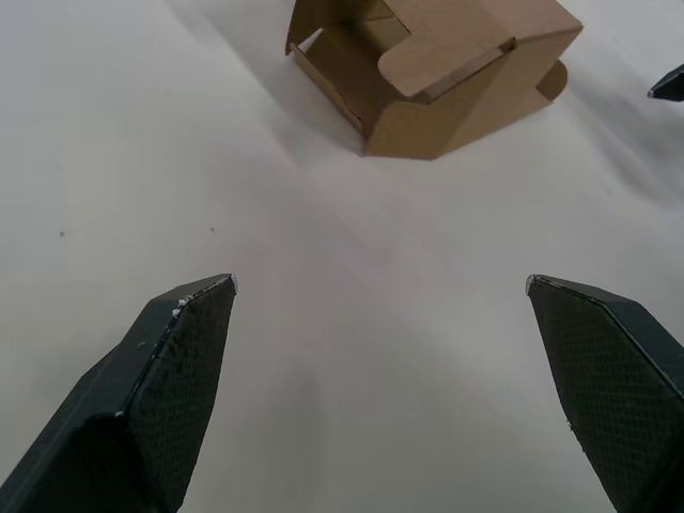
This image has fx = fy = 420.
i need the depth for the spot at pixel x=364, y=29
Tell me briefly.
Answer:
22.0 centimeters.
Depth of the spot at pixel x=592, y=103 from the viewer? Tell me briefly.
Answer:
Depth: 29.0 centimeters.
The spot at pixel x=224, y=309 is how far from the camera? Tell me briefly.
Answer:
Estimated at 9.3 centimeters.
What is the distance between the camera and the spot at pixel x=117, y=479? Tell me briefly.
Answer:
Looks like 5.7 centimeters.
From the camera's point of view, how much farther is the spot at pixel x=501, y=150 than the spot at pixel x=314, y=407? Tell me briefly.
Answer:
That's about 10.4 centimeters.
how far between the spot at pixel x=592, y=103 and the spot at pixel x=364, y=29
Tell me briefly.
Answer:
They're about 17.9 centimeters apart.
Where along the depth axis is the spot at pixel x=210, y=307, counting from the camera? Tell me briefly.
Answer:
8.2 centimeters from the camera.
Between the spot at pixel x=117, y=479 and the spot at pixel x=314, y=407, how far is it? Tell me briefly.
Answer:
It comes to 8.0 centimeters.
